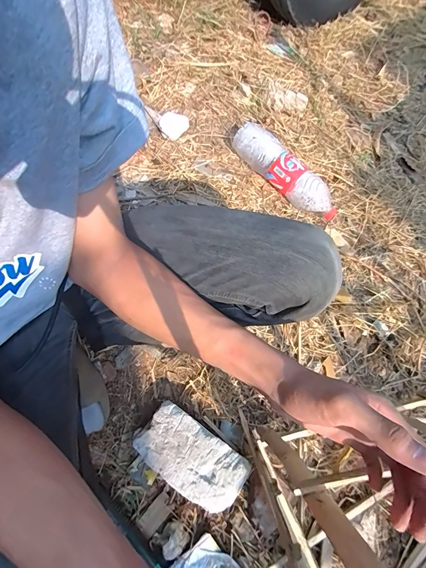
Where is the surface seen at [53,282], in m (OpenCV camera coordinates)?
(-0.171, -0.002, 0.305)

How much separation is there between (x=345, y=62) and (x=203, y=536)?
1.40m

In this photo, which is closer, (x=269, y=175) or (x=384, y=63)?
(x=269, y=175)

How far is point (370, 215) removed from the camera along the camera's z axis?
732 millimetres

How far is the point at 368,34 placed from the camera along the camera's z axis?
3.406ft

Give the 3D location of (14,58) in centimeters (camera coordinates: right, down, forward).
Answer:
(-11.2, -12.7, 16.0)

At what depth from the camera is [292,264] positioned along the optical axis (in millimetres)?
284

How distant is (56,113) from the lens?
183 millimetres

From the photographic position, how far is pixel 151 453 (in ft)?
1.63

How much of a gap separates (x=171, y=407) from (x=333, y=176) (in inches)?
28.02

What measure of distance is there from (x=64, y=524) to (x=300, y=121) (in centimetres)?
101.0

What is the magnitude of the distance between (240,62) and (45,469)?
1106 mm

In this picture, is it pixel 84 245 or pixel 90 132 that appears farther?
pixel 84 245

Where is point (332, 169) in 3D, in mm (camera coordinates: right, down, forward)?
(330, -317, 784)

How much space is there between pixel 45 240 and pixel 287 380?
253 millimetres

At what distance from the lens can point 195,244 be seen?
0.34 metres

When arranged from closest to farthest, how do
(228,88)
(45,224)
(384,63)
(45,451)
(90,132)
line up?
(90,132)
(45,224)
(45,451)
(228,88)
(384,63)

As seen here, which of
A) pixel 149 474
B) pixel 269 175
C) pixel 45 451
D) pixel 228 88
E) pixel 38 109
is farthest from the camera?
pixel 228 88

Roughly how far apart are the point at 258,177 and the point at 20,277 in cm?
62.3

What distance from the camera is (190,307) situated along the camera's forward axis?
0.30m

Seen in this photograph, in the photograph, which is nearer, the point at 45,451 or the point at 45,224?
the point at 45,224

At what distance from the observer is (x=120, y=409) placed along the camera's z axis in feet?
1.90

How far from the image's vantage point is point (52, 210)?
0.24 metres
